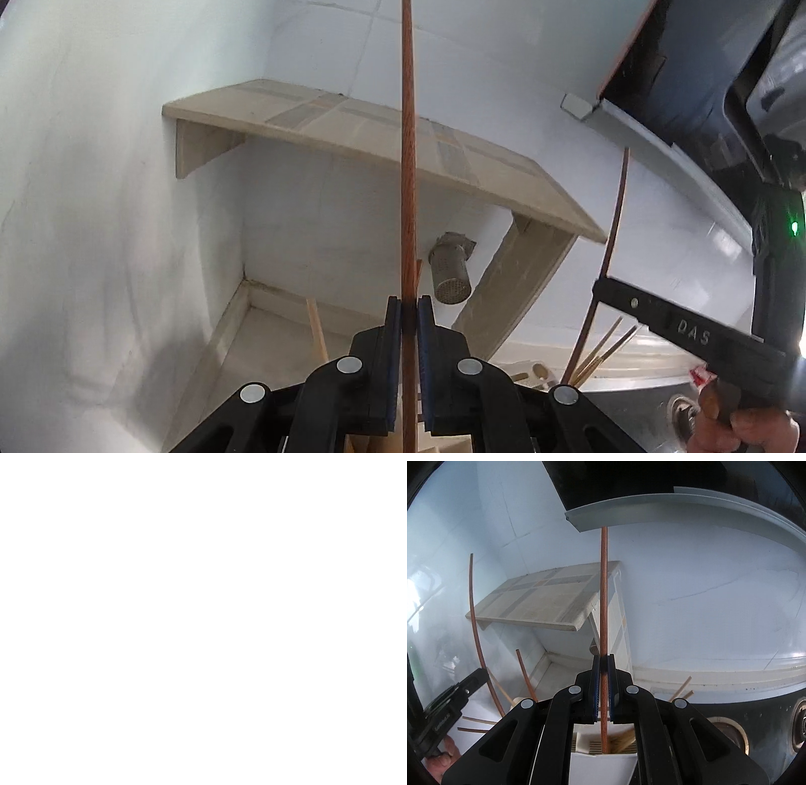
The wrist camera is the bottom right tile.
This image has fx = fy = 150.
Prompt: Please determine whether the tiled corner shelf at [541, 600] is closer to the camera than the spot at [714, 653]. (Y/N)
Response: Y

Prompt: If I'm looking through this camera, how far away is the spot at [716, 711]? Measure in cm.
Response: 25.5 centimeters

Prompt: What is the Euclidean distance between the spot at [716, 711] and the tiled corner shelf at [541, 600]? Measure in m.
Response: 0.415 meters

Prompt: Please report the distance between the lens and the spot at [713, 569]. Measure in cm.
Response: 17.1 centimeters

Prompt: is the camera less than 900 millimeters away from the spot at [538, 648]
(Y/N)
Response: Y

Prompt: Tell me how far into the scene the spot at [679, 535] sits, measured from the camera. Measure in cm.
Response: 16.0 centimeters

